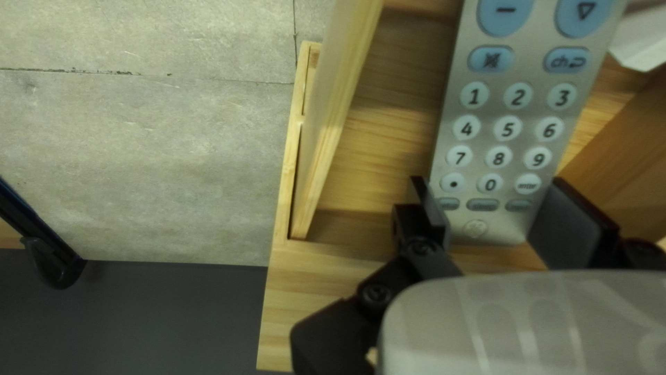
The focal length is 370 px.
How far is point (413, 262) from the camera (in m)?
0.107
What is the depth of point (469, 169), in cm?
14.4
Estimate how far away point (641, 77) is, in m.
0.169
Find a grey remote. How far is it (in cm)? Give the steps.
Position in the image: (503, 143)
Endpoints: (443, 101), (574, 128)
Size in the image = sqrt((574 - 443)^2 + (128 - 101)^2) = 134 px
True size ≈ 4.8 cm
Distance = focal length * true size / size in the image = 370 * 4.8 / 134 = 13.3 cm
